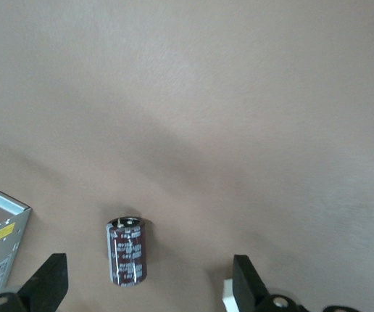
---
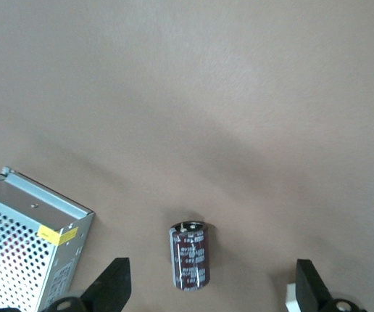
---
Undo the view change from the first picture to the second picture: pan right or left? right
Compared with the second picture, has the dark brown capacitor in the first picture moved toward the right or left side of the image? left
